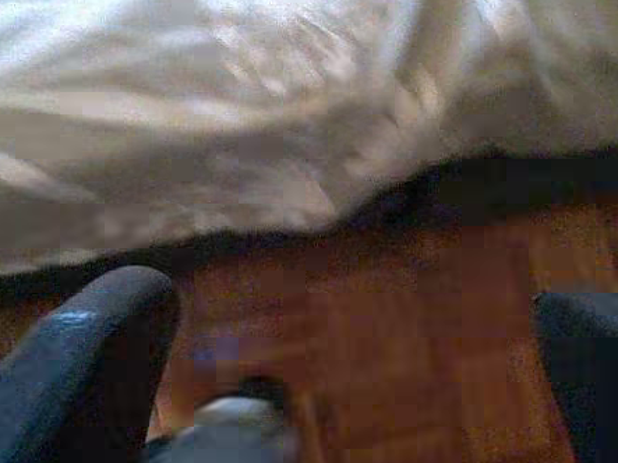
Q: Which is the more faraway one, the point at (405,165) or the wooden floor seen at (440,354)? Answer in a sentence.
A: As for the point at (405,165) and the wooden floor seen at (440,354), the farther away is the wooden floor seen at (440,354).
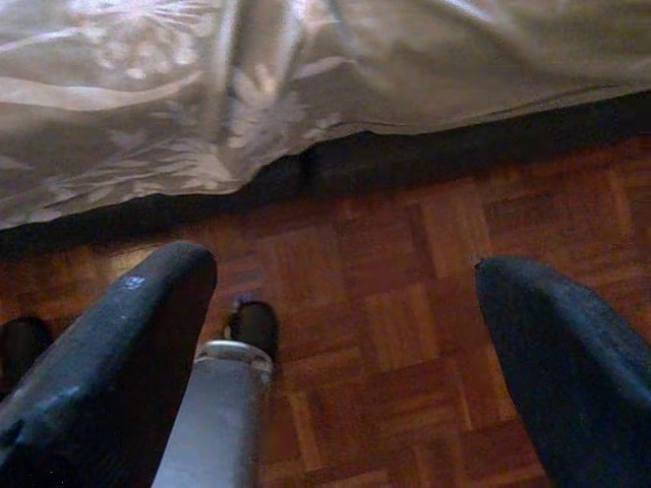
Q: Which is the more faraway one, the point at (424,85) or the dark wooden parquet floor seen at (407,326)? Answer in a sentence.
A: As for the point at (424,85) and the dark wooden parquet floor seen at (407,326), the farther away is the dark wooden parquet floor seen at (407,326).
